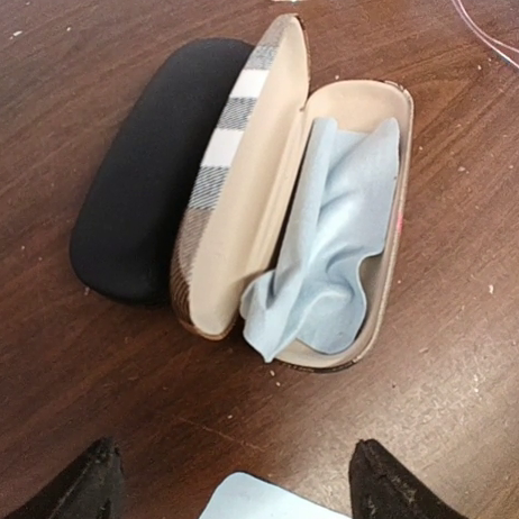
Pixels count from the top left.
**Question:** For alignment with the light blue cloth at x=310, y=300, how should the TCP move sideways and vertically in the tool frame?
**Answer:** 3.1 cm to the right, 0.9 cm up

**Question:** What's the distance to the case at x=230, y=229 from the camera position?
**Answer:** about 13.6 cm

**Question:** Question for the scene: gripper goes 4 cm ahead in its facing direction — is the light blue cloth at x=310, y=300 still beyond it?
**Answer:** yes

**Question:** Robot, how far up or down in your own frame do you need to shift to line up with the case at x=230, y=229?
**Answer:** 4.2 cm up

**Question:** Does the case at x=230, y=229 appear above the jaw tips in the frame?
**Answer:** yes

